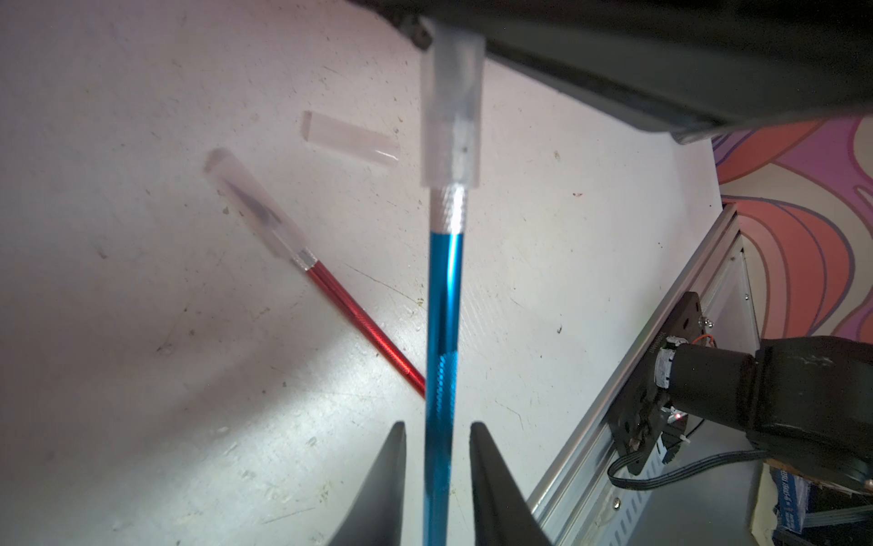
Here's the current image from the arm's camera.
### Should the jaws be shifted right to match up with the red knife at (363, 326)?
Nope.

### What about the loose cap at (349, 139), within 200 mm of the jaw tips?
Yep.

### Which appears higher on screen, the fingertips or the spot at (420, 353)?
The spot at (420, 353).

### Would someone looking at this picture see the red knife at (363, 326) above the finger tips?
Yep.

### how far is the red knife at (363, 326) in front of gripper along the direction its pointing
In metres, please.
0.054 m.

